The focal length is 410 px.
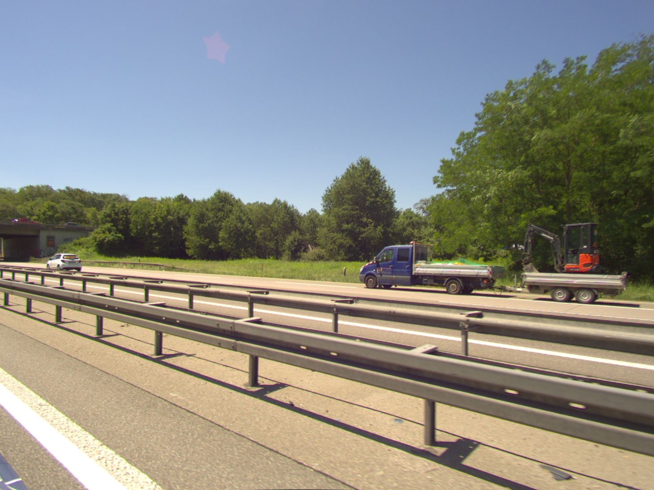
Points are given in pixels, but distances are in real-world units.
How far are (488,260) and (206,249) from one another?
63426 millimetres

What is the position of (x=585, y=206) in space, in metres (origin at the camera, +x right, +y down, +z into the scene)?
(18.58, -2.74, 30.48)

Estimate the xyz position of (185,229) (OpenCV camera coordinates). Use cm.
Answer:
(-2608, -284, 7379)

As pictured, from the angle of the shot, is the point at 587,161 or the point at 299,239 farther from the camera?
the point at 299,239

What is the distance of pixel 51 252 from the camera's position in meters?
76.5

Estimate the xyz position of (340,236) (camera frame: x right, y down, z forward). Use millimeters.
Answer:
(1694, -1141, 54263)

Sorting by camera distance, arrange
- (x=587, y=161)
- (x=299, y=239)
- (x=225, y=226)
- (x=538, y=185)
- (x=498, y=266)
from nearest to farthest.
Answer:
(x=498, y=266) → (x=587, y=161) → (x=538, y=185) → (x=299, y=239) → (x=225, y=226)

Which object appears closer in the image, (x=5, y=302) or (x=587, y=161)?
(x=5, y=302)

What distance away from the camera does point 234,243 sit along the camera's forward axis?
71.5m

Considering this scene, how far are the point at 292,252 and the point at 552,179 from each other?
4106 cm

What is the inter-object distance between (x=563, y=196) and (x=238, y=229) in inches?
2037

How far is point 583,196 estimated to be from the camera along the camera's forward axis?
85.0 feet

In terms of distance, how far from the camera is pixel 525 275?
56.3ft

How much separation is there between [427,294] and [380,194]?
37072 mm

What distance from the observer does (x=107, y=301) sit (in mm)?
11893

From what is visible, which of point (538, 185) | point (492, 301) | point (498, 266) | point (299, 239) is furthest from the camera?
point (299, 239)

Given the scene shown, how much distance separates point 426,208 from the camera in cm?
3076

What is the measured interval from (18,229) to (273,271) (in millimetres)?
61097

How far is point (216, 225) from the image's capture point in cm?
7290

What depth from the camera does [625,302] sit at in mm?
15268

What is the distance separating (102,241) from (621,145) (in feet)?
258

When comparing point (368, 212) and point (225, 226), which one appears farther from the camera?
point (225, 226)

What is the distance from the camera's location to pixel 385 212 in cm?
5443
